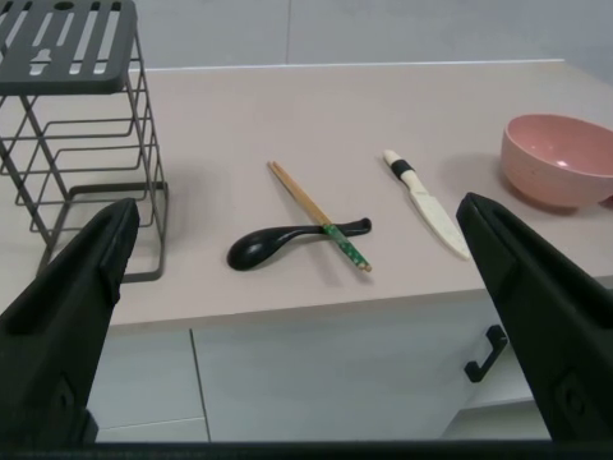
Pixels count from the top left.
The distance from the camera to the spot at (170, 84) comes out to 746 millimetres.
From the lens, the spot at (225, 207) is about 491 millimetres away.
When the spot at (0, 166) and the spot at (75, 101) are compared by distance to the camera, the closer is the spot at (0, 166).
The distance from the camera to the spot at (207, 84) comes out to 756 millimetres.
